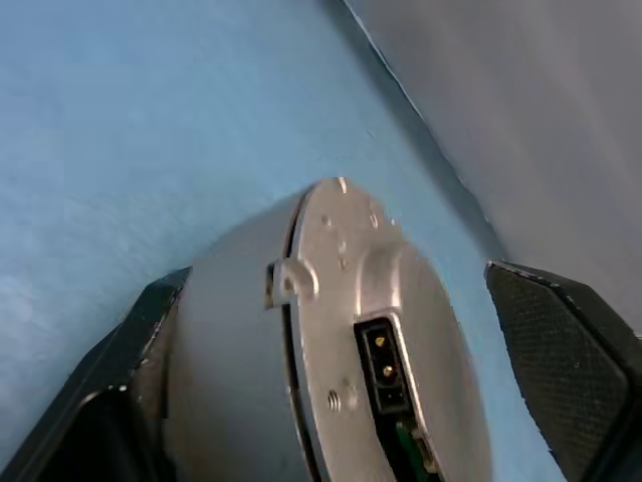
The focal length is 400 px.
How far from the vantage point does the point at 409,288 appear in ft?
0.264

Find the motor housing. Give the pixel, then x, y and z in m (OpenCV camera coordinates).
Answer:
(332,342), at (0.002, 0.017, 0.066)

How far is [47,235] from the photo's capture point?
4.22 inches

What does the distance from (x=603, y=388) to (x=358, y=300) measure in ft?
0.139

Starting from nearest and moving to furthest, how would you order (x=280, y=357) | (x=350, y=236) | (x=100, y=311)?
(x=280, y=357)
(x=350, y=236)
(x=100, y=311)

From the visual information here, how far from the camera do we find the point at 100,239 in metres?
0.118

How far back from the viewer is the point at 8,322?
0.091m

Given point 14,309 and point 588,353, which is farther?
point 14,309

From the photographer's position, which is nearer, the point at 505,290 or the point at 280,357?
the point at 280,357

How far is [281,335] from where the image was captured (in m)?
0.062

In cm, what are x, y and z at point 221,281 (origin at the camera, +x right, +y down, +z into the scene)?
(-1.9, 0.8, 7.5)

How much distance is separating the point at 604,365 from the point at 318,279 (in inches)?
1.89

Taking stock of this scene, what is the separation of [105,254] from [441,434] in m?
0.103

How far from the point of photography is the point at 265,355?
0.062m

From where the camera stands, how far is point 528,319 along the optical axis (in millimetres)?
83

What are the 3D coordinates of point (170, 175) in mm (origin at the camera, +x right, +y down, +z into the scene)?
(-59, -25, 153)

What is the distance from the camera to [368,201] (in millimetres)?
100

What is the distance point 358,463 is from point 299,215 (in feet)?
0.144
